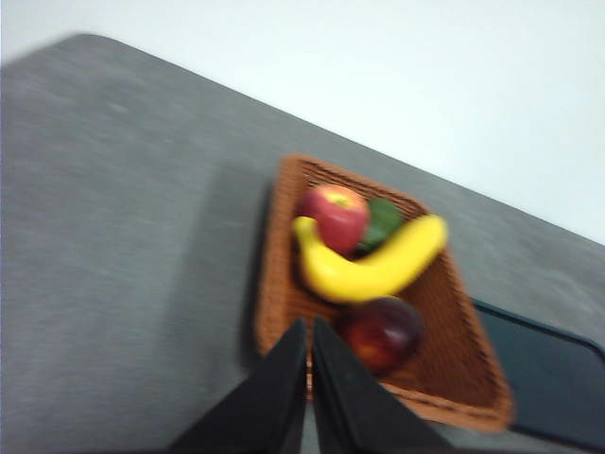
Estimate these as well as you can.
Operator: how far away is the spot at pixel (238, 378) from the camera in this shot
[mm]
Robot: 302 mm or so.
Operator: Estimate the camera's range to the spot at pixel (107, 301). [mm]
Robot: The camera is 305 mm from the spot at pixel (107, 301).
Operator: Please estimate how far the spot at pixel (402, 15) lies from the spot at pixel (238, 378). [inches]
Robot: It comes to 22.5 in.
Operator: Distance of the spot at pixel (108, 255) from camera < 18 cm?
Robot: Nope.
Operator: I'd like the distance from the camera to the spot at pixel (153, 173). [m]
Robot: About 0.442 m from the camera.
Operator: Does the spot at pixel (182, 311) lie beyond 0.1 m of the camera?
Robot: Yep.
